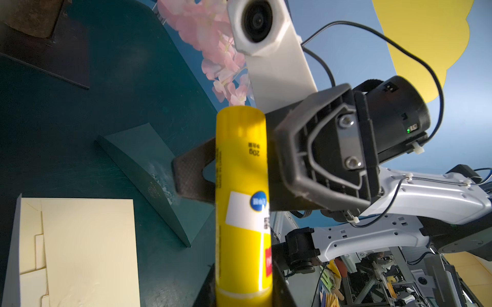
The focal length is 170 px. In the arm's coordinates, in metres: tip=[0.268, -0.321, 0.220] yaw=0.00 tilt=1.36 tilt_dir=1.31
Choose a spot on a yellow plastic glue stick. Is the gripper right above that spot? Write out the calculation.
Yellow plastic glue stick: pixel (242, 185)
Going straight down, the gripper lands at: (101, 300)
Error right in the image ≈ -0.034 m, after correcting for the viewing angle (in raw pixels, the point is right of the landing spot)
Error up in the image ≈ 0.016 m
Image right, in the arm's axes = (cos(yaw), sin(yaw)) = (cos(0.00), sin(0.00)) = (1.000, 0.000)
Image up, in the arm's axes = (-sin(yaw), cos(yaw)) = (0.000, 1.000)
Move = error right × image right + error up × image up = -0.034 × (1.000, 0.000) + 0.016 × (0.000, 1.000) = (-0.034, 0.016) m
New position = tip + move = (0.268, -0.321) + (-0.034, 0.016) = (0.234, -0.305) m
Length of the move = √((-0.034)² + 0.016²) = 0.038 m
Lined up (within 0.02 m)? 0.038 ≥ 0.02, so no
